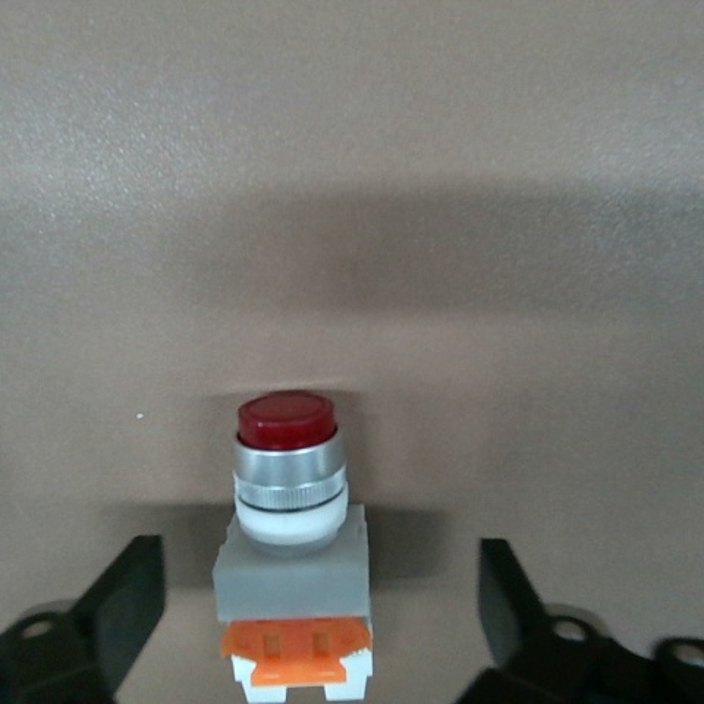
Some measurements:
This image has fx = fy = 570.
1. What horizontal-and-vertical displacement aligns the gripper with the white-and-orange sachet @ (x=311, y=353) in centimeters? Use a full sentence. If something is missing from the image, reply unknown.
unknown
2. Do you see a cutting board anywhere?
no
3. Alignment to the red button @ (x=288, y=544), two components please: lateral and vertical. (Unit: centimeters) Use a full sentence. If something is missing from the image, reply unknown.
Pointing the fingers straight at the red button @ (x=288, y=544) calls for a shift of 0.6 cm to the left and 2.1 cm up.
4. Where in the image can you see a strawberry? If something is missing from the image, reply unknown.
unknown
